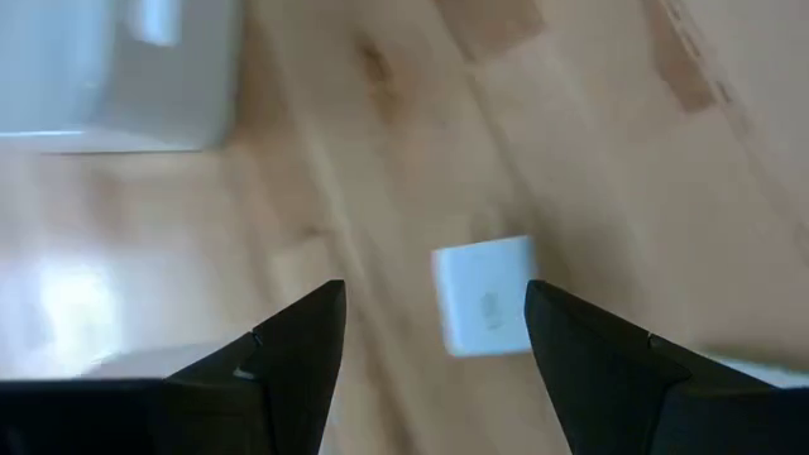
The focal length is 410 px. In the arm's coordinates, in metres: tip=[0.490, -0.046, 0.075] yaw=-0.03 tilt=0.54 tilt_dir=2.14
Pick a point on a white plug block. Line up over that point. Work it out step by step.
White plug block: pixel (484, 272)
Spot straight below the gripper: (479, 290)
Error right in the image ≈ 0.002 m
Error up in the image ≈ 0.007 m
Image right, in the arm's axes = (cos(yaw), sin(yaw)) = (cos(-0.03), sin(-0.03)) = (1.000, -0.030)
Image up, in the arm's axes = (-sin(yaw), cos(yaw)) = (0.030, 1.000)
Move = error right × image right + error up × image up = 0.002 × (1.000, -0.030) + 0.007 × (0.030, 1.000) = (0.002, 0.007) m
Goal = tip + move = (0.490, -0.046) + (0.002, 0.007) = (0.492, -0.039) m
Length of the move = √(0.002² + 0.007²) = 0.007 m
Already lined up (within 0.02 m)? 0.007 < 0.02, so yes
